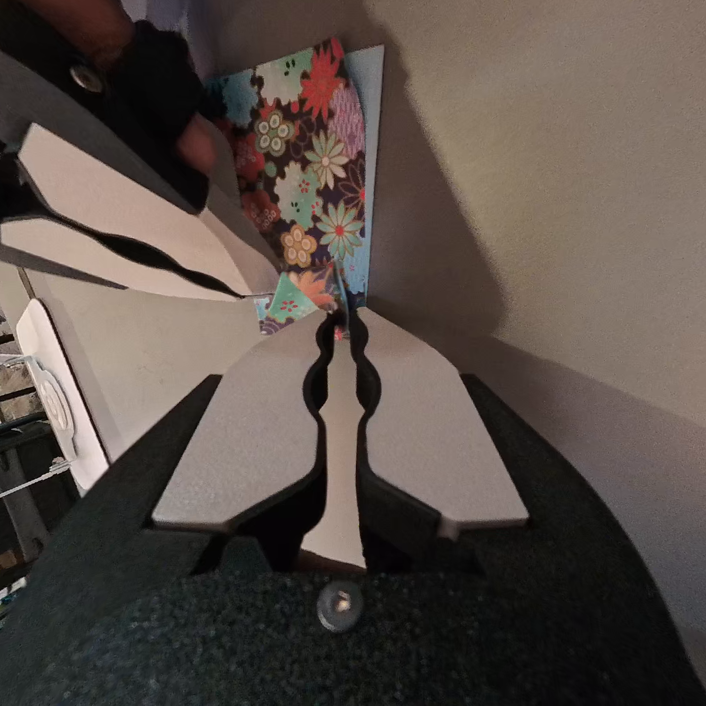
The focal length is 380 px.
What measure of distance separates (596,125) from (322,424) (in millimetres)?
93

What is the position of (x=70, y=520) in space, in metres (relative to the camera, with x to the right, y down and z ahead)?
(-0.047, 0.027, 0.063)

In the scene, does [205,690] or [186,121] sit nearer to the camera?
[205,690]

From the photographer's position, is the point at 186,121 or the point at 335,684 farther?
the point at 186,121

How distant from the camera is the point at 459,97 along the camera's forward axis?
0.102 meters

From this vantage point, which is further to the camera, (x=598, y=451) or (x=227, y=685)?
(x=598, y=451)

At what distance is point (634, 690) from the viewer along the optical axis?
0.044 meters

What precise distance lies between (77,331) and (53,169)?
0.315 meters

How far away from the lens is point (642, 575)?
2.26 inches

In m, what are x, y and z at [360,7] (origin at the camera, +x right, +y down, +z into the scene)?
(0.002, -0.104, 0.110)

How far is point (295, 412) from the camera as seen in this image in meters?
0.084

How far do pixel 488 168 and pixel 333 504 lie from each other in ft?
0.520

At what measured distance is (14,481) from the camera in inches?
52.43

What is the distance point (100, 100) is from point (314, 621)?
0.357 feet

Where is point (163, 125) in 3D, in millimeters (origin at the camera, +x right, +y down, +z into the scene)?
(-52, -63, 102)

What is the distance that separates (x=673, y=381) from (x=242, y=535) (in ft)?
0.338

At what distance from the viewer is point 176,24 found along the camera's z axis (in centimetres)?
15.8

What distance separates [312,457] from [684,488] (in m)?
0.096

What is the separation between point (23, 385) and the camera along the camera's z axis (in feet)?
12.755

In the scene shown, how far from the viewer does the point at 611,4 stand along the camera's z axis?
79mm

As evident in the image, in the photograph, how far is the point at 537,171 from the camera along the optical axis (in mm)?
97
